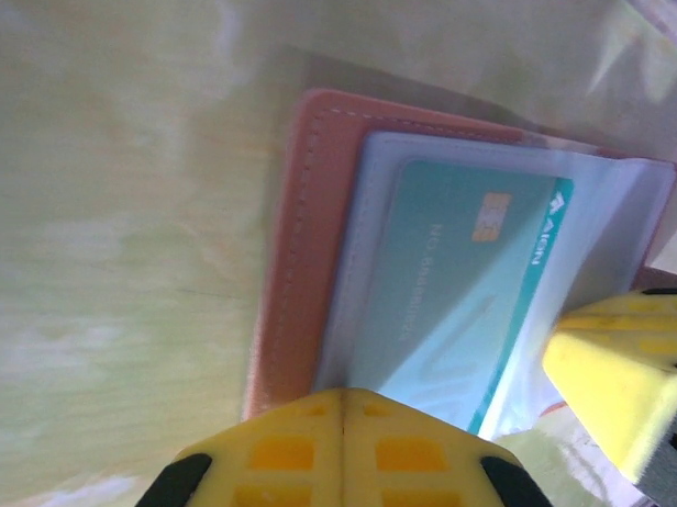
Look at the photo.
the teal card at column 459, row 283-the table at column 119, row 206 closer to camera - the table
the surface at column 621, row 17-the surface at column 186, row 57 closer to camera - the surface at column 186, row 57
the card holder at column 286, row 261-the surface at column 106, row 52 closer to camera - the surface at column 106, row 52
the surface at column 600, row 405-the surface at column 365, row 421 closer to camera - the surface at column 365, row 421
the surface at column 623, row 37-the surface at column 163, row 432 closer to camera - the surface at column 163, row 432
